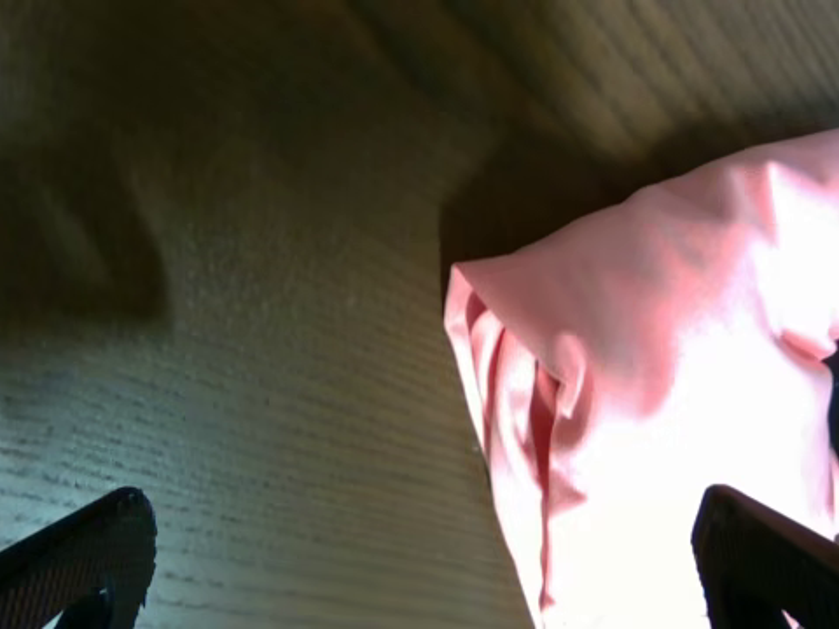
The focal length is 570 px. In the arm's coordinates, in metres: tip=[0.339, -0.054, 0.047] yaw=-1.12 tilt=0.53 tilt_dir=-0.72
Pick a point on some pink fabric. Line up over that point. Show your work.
Pink fabric: pixel (644, 332)
Where the gripper would land: (301, 394)
Gap right in the picture ≈ 0.073 m
Gap up in the picture ≈ 0.018 m
Picture right, in the arm's axes = (cos(yaw), sin(yaw)) = (cos(-1.12), sin(-1.12)) = (0.436, -0.900)
Picture up, in the arm's axes = (-sin(yaw), cos(yaw)) = (0.900, 0.436)
Move = gap right * picture right + gap up * picture up = 0.073 * (0.436, -0.900) + 0.018 * (0.900, 0.436) = (0.048, -0.058) m
New position = tip + move = (0.339, -0.054) + (0.048, -0.058) = (0.387, -0.112) m
Length of the move = sqrt(0.048^2 + (-0.058)^2) = 0.075 m
Lined up already (within 0.02 m)? 0.075 >= 0.02, so no
